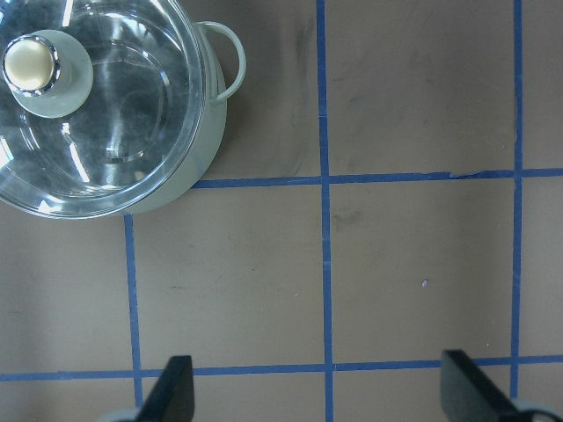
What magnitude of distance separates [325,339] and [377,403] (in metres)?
0.108

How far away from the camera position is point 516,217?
493 mm

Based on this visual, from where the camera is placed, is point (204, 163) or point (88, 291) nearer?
point (204, 163)

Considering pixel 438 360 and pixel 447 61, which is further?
pixel 438 360

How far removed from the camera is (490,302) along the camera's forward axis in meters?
0.502

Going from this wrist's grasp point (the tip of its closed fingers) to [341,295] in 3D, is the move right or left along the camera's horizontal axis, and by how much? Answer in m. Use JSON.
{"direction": "right", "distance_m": 0.057}

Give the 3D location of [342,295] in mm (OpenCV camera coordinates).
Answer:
(69, 108, 502)

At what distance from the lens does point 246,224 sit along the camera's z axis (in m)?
0.494

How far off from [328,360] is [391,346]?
81mm

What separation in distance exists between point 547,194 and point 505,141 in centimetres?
8.4

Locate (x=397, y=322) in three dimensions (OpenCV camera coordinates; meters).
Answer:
(0.137, 0.142, 0.504)

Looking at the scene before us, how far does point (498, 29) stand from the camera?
0.473 m

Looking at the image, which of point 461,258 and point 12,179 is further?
point 461,258

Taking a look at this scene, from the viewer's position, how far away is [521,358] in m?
0.508

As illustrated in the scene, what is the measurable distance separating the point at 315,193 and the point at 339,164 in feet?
0.147

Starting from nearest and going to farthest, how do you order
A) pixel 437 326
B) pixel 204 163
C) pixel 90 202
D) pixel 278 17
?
1. pixel 90 202
2. pixel 204 163
3. pixel 278 17
4. pixel 437 326

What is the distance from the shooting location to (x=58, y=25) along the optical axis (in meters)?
0.400

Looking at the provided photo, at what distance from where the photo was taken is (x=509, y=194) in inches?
19.32

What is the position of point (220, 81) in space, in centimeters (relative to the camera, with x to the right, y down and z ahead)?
(-6.5, -12.4, 39.7)

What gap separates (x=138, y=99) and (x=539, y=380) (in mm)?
581

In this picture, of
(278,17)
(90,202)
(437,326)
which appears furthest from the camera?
(437,326)

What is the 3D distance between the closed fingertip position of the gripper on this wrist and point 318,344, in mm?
365

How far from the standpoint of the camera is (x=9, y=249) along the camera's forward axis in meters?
0.496

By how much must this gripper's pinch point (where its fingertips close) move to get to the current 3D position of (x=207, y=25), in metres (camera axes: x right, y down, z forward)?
(-0.081, -0.221, 0.199)

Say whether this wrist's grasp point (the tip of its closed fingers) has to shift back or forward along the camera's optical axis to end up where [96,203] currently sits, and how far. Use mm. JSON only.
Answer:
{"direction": "forward", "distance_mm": 198}

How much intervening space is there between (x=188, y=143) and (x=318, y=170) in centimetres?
18.1

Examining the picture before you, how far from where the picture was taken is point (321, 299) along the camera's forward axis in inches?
19.76
